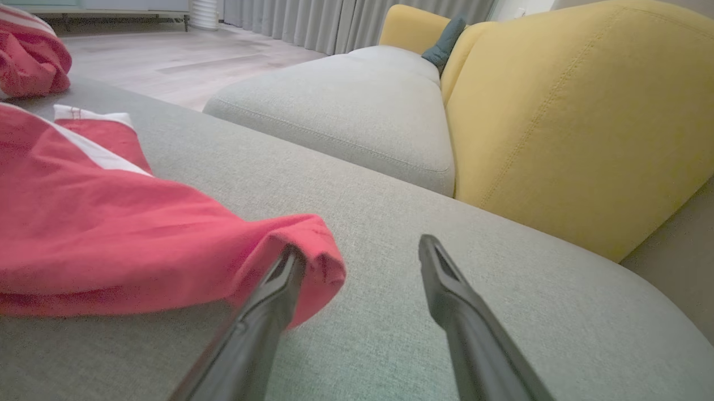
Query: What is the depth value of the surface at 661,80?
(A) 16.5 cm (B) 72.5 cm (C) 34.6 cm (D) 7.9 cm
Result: (C)
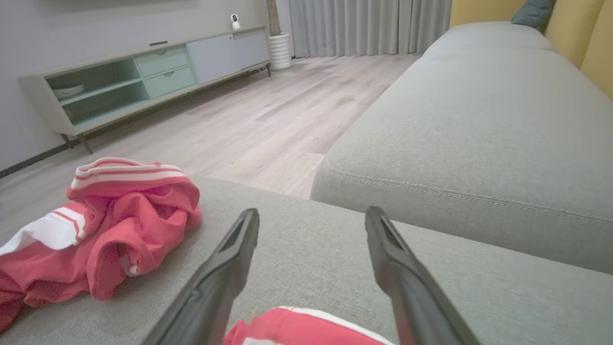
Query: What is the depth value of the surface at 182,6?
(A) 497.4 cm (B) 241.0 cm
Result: (B)
